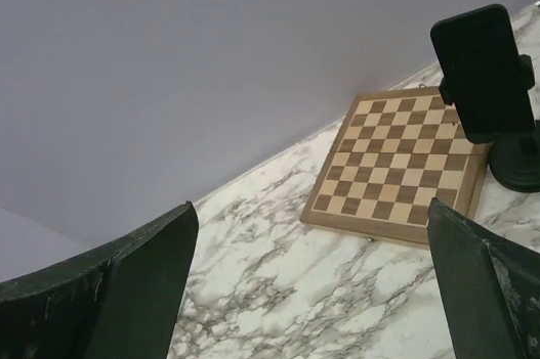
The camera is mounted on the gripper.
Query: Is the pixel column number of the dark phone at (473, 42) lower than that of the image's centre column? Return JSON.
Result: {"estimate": "no"}
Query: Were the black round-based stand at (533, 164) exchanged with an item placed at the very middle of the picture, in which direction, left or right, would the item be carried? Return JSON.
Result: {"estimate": "right"}
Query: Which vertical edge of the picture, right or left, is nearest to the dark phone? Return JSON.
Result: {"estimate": "right"}
